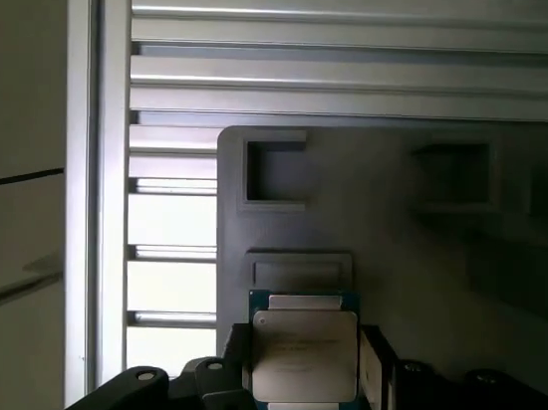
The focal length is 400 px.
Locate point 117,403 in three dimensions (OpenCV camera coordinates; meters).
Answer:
(-0.035, 0.045, 0.087)

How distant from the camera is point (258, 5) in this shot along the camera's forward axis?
0.758 ft

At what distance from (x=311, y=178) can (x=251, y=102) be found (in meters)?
0.057

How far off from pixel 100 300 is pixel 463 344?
0.714 ft

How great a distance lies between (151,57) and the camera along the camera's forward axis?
0.231 metres

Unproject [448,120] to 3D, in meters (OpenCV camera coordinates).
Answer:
(0.103, -0.049, 0.232)

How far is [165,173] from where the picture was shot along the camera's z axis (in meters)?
0.232

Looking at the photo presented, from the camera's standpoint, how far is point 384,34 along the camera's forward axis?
0.231 m

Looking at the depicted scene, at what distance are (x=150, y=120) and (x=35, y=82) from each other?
3.374 ft

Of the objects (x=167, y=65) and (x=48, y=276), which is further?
(x=48, y=276)

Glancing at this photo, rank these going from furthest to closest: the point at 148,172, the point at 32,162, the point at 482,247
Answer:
the point at 32,162, the point at 148,172, the point at 482,247

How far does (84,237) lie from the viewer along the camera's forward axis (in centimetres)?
23.1

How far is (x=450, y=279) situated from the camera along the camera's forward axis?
226mm

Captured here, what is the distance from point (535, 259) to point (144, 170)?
0.204 meters

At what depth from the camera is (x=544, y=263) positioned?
0.160 m

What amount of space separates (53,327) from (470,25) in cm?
118.0

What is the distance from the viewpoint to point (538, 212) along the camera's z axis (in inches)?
8.65

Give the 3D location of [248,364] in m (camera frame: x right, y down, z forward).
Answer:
(-0.010, 0.061, 0.148)

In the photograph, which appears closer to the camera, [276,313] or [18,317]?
[276,313]

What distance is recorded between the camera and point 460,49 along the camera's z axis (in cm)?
23.1

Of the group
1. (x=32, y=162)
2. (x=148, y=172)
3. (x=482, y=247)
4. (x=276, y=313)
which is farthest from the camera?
(x=32, y=162)

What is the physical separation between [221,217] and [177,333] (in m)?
0.076
